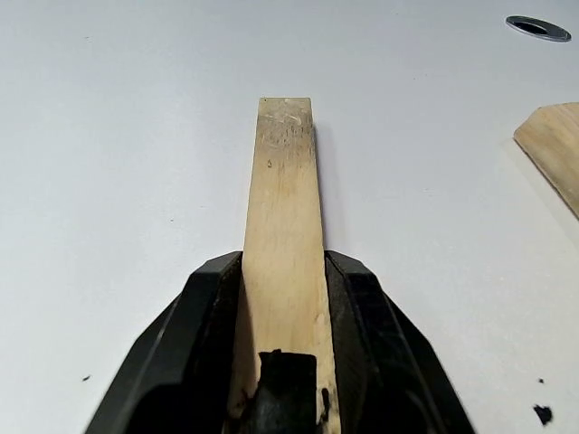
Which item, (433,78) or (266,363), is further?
(433,78)

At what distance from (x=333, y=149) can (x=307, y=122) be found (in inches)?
0.75

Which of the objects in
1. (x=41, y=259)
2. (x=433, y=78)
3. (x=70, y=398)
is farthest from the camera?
(x=433, y=78)

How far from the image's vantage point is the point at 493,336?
0.087 m

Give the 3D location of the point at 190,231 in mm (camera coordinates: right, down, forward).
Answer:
(-39, -2, 107)

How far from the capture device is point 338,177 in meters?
0.128

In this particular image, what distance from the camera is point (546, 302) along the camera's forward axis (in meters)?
0.095

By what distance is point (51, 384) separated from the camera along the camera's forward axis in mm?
74

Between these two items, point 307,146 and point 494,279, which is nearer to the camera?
point 494,279

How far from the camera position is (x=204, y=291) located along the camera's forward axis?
7.0cm

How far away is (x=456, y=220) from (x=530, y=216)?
0.034m

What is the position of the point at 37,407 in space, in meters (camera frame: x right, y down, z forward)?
(-0.066, 0.044, 0.070)

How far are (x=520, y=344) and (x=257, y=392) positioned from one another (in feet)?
0.271

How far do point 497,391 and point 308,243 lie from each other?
0.228ft

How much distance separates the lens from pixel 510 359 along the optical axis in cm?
8.3

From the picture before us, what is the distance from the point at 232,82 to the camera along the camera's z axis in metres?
0.167

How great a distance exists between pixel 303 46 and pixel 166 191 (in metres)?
0.158

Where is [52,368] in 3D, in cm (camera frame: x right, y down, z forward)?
(-6.6, 3.7, 7.6)

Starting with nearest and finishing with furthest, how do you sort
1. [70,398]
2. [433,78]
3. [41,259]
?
[70,398], [41,259], [433,78]

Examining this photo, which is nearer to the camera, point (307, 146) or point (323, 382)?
point (323, 382)

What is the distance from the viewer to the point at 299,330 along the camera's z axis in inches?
3.17

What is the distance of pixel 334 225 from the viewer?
11.3 centimetres

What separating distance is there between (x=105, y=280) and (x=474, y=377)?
0.120m
